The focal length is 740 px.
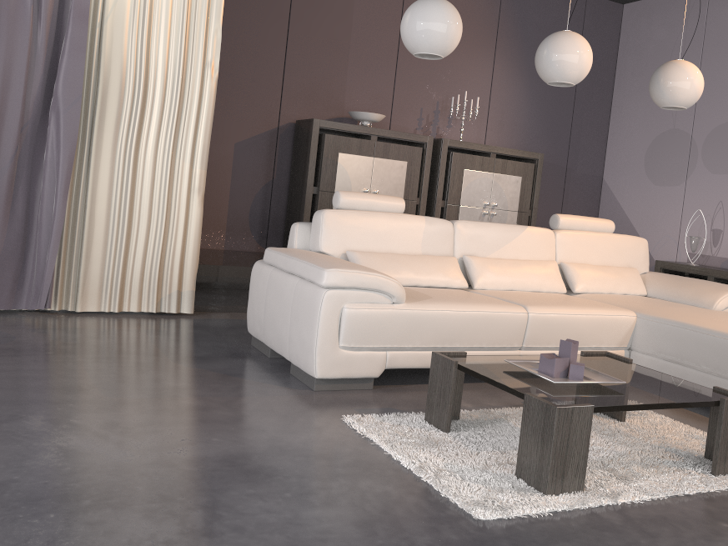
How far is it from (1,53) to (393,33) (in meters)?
3.33

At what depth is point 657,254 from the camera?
677 centimetres

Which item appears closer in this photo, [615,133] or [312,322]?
[312,322]

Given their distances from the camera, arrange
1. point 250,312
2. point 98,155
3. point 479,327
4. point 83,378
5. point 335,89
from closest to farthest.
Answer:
1. point 83,378
2. point 479,327
3. point 250,312
4. point 98,155
5. point 335,89

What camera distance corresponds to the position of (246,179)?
5740 millimetres

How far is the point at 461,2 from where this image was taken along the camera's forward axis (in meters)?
6.38

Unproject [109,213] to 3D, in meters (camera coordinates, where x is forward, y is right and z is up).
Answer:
(4.22, -1.46, 0.34)

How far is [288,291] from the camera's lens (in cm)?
340

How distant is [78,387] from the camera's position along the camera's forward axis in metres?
2.86

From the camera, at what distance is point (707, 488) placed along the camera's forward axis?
8.10 feet

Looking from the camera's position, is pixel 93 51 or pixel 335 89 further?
pixel 335 89

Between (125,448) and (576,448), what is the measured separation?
138cm

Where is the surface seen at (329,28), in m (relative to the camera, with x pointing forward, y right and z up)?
(5.86, -0.28, 1.98)

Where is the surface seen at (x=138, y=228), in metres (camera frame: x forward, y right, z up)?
(4.31, -1.32, 0.26)

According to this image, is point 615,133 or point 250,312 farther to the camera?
point 615,133

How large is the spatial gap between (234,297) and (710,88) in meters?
4.48

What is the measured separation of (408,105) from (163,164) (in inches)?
104

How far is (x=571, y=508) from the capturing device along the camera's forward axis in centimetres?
218

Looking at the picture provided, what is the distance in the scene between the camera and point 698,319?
3.67 meters

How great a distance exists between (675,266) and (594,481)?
4.15m

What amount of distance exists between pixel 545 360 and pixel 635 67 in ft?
17.5

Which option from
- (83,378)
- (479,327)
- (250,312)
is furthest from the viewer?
(250,312)

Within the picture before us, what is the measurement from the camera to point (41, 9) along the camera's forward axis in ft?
12.4
